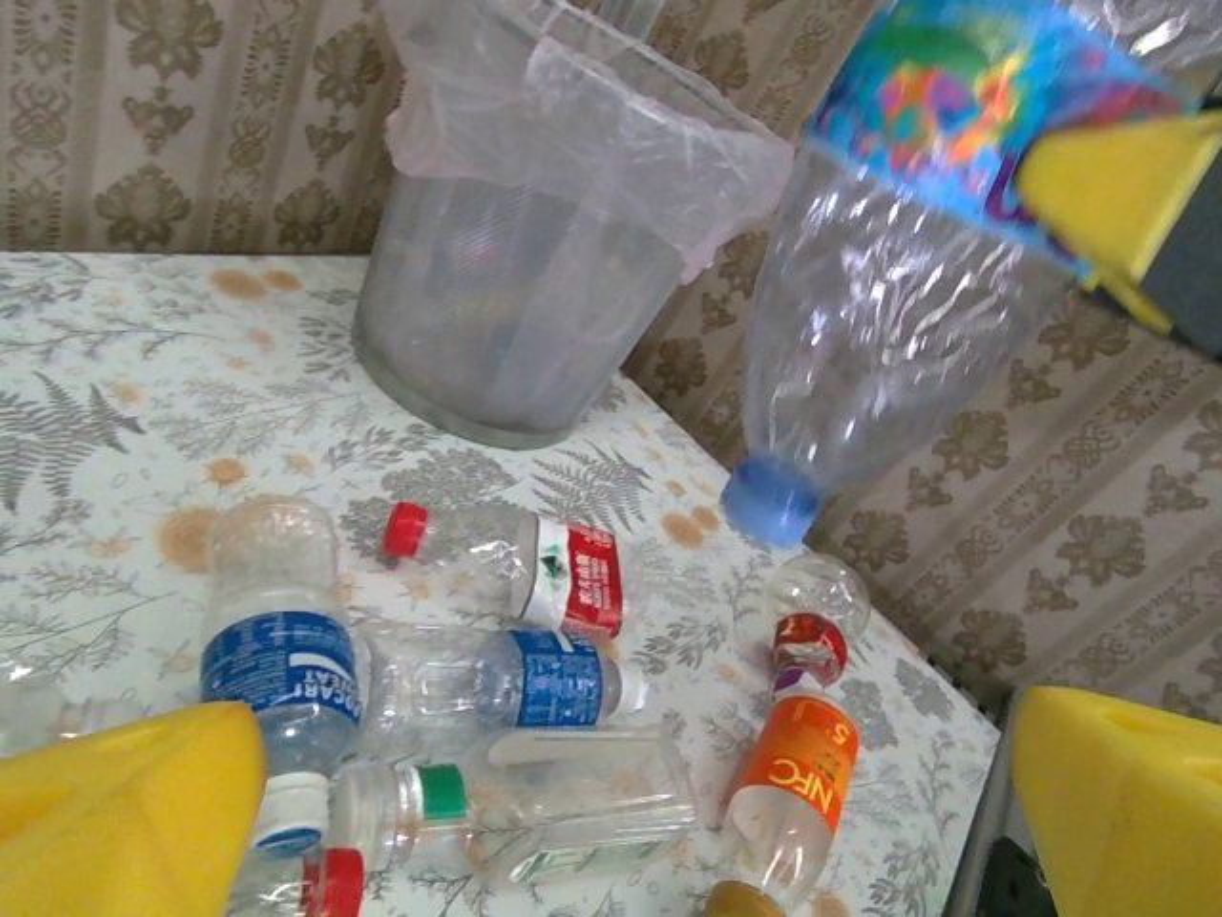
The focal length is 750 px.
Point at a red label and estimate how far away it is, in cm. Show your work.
Position in the image: (808, 644)
Opposite edges: (776, 637), (846, 656)
Span in the image = sqrt((846 - 776)^2 + (656 - 637)^2) = 73 px
Actual span: about 5.0 cm
Depth = focal length * actual span / span in the image = 750 * 5.0 / 73 = 51.4 cm
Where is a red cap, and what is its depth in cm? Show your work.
Position in the image: (409, 520)
Opposite edges: (397, 554), (413, 505)
Span in the image = sqrt((413 - 397)^2 + (554 - 505)^2) = 52 px
Actual span: about 3.0 cm
Depth = focal length * actual span / span in the image = 750 * 3.0 / 52 = 43.3 cm
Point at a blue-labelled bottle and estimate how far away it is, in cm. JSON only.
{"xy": [277, 640], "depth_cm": 31.2}
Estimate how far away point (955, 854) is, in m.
0.51
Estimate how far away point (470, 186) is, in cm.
46.7
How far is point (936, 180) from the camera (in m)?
0.18
